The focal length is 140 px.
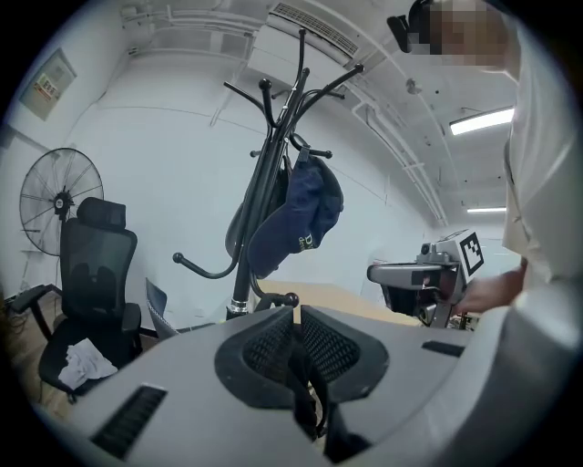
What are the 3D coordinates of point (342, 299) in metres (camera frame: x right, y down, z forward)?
(0.416, 0.555, 1.080)

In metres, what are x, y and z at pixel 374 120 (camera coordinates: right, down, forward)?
(1.012, -1.421, 1.269)

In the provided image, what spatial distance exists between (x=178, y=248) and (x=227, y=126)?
3.901 feet

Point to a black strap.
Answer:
[305, 388]

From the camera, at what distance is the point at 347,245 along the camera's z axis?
65.66 inches

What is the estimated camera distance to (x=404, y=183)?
7.789ft

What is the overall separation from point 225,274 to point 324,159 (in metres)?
1.689

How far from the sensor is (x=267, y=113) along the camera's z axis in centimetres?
20.7

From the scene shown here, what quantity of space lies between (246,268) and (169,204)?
1.129 meters

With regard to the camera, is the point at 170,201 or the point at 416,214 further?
the point at 416,214

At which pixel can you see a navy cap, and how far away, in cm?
(300, 214), 24.1 cm

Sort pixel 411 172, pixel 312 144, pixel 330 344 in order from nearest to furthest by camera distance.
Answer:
pixel 330 344, pixel 312 144, pixel 411 172

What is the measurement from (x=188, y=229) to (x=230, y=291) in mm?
610

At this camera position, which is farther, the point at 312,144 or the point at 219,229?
the point at 312,144

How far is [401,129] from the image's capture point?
148.9 cm

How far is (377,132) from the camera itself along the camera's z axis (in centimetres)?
139.0

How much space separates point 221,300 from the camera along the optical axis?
3.334 ft

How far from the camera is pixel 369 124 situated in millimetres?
1311

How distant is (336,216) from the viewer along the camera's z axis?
0.276m
